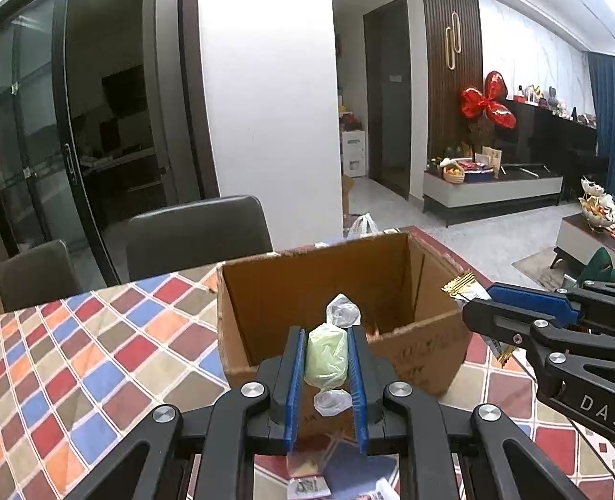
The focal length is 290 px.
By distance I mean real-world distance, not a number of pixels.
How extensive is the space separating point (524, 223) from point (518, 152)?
82.2cm

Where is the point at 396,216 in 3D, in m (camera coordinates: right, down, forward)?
(0.782, -0.296, 2.497)

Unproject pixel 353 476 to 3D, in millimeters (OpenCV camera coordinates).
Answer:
(42, 228, 228)

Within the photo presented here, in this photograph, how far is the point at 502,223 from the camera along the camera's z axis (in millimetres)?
2230

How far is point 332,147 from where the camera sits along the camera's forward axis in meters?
1.347

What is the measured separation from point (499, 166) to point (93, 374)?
3131 mm

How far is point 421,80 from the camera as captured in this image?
2.097 metres

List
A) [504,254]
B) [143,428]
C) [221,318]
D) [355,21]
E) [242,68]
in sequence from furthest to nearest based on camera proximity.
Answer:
[355,21] → [504,254] → [242,68] → [221,318] → [143,428]

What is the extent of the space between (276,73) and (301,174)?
1.635 feet

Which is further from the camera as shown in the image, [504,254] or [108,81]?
[108,81]

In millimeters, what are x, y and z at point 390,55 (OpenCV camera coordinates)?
(813, -2017, 2448)

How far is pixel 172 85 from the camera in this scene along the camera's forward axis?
44.27 inches

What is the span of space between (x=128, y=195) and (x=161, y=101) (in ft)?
7.013

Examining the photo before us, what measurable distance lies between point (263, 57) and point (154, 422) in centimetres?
133.8

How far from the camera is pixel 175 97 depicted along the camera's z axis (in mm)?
1149

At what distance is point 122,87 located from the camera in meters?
2.472

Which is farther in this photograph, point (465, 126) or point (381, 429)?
point (465, 126)

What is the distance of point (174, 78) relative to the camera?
43.19 inches

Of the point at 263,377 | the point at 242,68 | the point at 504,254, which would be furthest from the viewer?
the point at 504,254

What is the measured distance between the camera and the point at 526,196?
7.628ft

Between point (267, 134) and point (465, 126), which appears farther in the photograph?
point (465, 126)

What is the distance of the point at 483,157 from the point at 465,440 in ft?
9.114

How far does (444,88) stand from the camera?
201.9 cm
